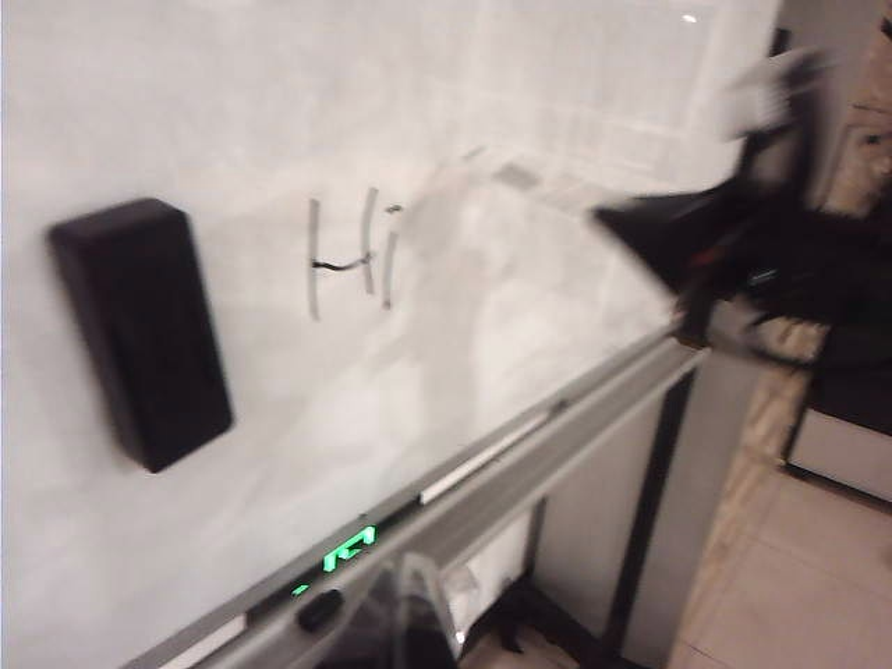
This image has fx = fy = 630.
Which side would I find the black eraser on relative to my fingers, left or right?
=> left
How far ahead of your fingertips is the black eraser, counting only the way the gripper faces?
=> around 17.7 cm
